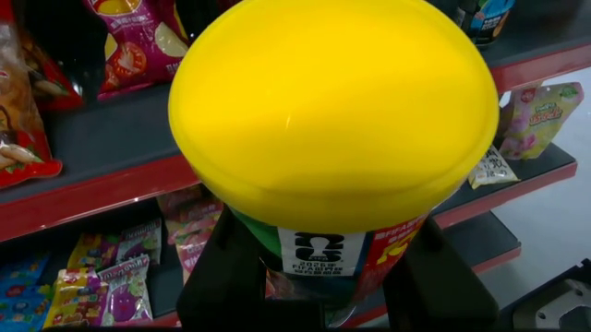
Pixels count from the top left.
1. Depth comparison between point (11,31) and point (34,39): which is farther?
Point (34,39).
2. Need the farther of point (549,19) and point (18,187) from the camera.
Point (549,19).
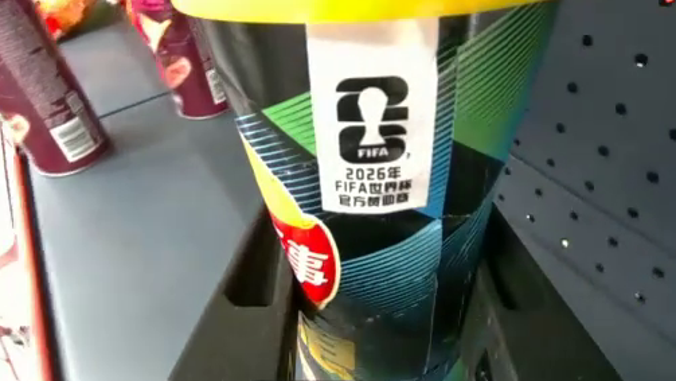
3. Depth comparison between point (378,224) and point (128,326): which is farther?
Point (128,326).
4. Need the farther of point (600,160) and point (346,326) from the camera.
Point (600,160).
